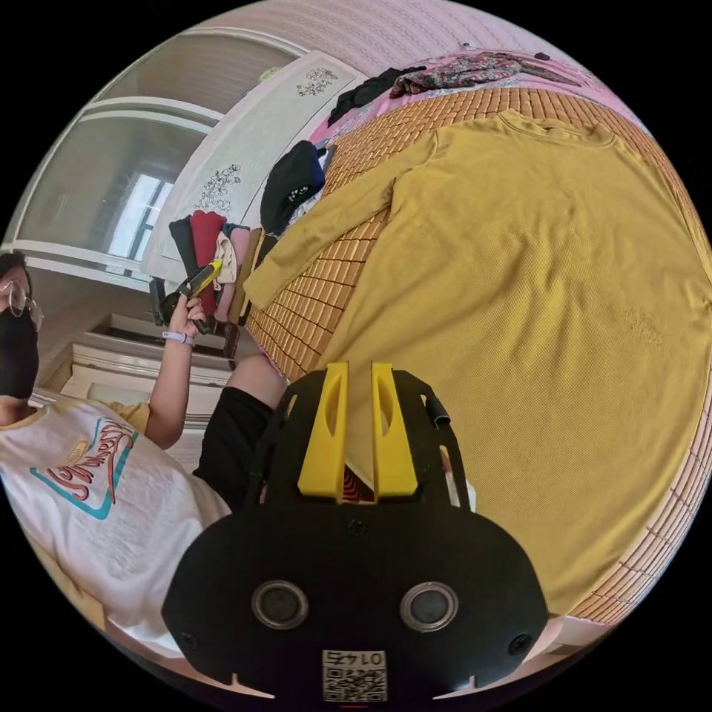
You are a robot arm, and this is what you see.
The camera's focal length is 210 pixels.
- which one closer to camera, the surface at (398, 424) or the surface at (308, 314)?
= surface at (398, 424)
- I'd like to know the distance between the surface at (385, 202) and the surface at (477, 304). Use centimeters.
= 23.4
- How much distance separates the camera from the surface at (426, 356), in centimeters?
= 19.2
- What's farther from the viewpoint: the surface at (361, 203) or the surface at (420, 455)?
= surface at (361, 203)
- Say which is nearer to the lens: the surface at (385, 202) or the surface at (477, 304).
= surface at (477, 304)
